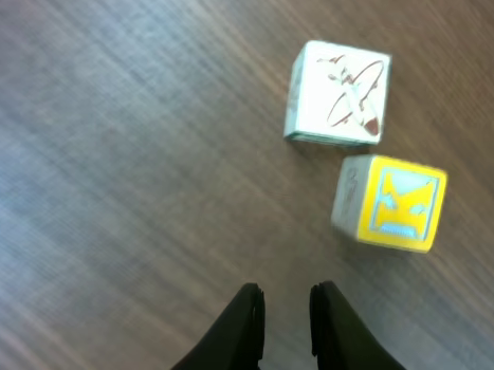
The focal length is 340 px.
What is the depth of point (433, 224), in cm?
12.2
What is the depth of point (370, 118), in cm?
11.6
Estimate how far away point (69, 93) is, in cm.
12.8
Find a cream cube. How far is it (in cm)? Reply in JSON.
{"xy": [341, 73], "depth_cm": 11.3}
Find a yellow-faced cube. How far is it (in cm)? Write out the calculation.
Position in the image: (390, 188)
Endpoints: (379, 244), (397, 159)
Size in the image = sqrt((397 - 379)**2 + (244 - 159)**2) = 87 px
Physical size ~ 3.0 cm
Distance = focal length * physical size / size in the image = 340 * 3.0 / 87 = 11.7 cm
